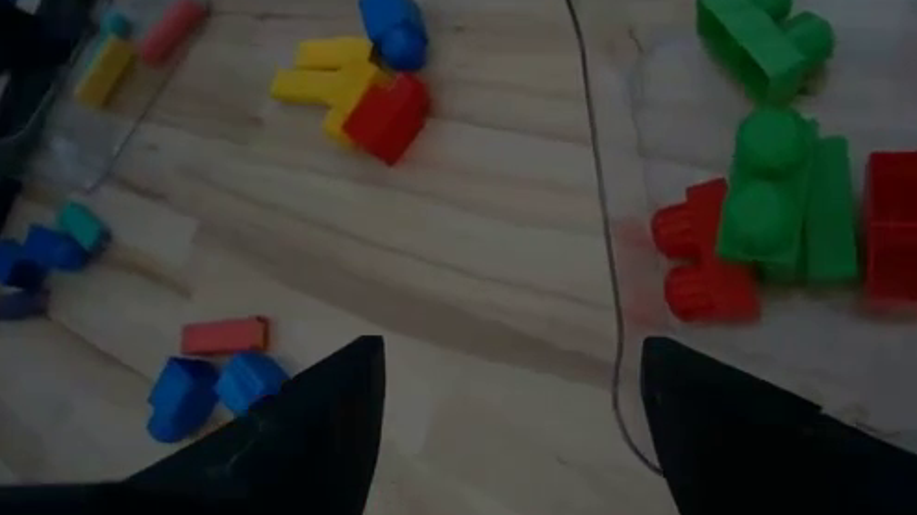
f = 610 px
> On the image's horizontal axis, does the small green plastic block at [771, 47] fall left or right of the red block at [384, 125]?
right
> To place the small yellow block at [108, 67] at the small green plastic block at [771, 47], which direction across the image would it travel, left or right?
right
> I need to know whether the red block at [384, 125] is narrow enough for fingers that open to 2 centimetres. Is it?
no
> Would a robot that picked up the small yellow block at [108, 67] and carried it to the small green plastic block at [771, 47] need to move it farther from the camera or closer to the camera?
closer
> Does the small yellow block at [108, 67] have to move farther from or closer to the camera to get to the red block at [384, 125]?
closer
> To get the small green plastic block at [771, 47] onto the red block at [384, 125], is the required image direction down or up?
down
